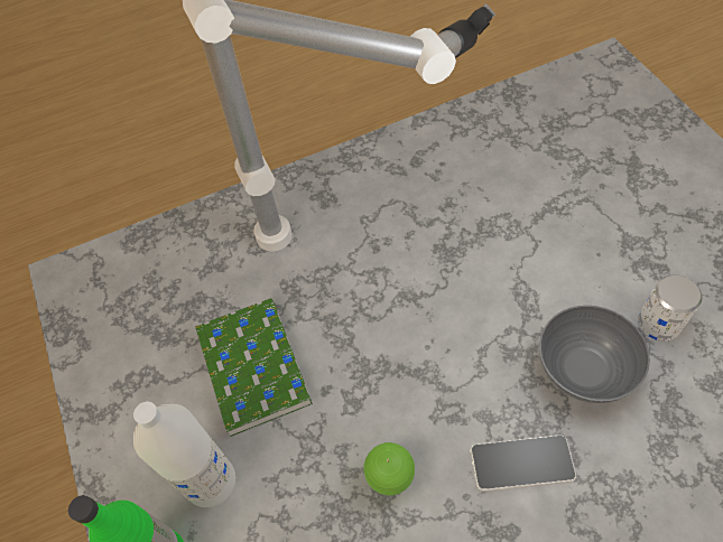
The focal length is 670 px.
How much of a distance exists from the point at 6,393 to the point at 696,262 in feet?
6.96

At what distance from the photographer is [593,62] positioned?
1.58m

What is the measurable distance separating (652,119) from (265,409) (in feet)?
3.40

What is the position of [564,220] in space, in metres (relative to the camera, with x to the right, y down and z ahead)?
(0.405, -0.102, 1.341)

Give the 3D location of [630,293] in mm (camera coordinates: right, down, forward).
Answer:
(497, 43, 1238)

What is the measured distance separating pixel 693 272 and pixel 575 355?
0.965ft

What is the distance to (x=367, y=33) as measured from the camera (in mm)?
968

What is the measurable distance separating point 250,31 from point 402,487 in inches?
27.92

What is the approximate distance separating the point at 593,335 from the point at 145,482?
813 mm

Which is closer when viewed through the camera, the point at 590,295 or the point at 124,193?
the point at 590,295

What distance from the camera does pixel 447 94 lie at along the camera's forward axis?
286.3cm

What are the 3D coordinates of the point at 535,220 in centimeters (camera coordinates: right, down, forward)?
(34.8, -10.2, 134.6)

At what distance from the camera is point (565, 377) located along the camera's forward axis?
1.15 m

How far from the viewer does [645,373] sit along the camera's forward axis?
1.08 meters

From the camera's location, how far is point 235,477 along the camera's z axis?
1102 millimetres

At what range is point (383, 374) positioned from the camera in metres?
1.19

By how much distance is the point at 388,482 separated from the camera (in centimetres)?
101.5

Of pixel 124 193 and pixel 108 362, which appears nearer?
pixel 108 362

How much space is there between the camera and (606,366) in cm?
115.8

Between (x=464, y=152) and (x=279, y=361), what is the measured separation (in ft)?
2.03
